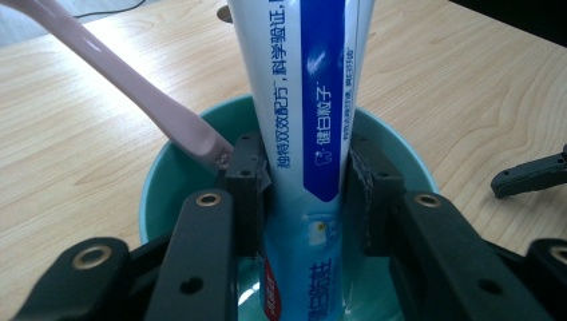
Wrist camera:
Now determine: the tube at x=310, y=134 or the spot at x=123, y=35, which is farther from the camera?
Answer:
the spot at x=123, y=35
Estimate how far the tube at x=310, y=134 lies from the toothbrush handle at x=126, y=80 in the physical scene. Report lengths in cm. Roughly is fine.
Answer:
about 5 centimetres
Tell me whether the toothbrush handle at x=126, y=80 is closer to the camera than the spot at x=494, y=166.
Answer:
yes
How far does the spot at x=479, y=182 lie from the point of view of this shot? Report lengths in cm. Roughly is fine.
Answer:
about 21 centimetres
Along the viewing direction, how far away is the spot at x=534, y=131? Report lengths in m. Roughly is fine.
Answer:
about 0.25 metres
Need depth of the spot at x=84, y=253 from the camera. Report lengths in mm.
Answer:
about 54 millimetres
